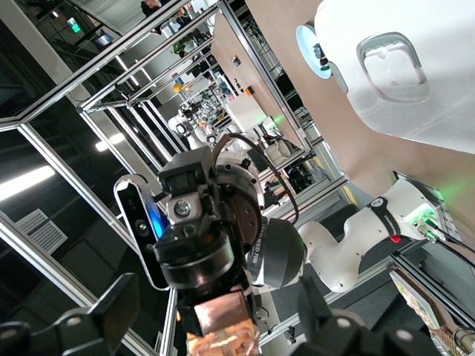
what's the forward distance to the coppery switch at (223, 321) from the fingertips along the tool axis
0.090 metres forward.
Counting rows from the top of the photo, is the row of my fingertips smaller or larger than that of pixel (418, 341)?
Smaller.
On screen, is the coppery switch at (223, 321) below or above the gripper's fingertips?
Below.
